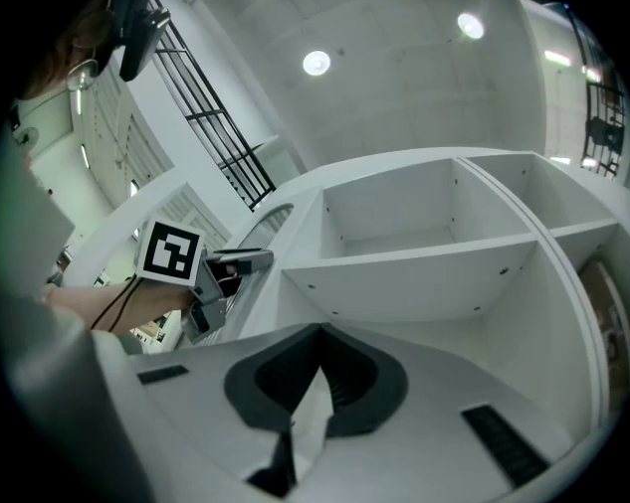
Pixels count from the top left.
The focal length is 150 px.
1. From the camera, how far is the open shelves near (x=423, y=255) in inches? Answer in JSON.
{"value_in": 6}
